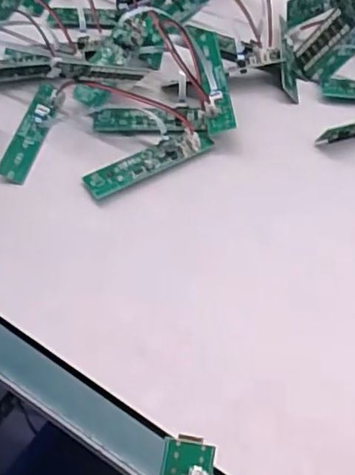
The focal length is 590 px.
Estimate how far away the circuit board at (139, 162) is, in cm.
36.0
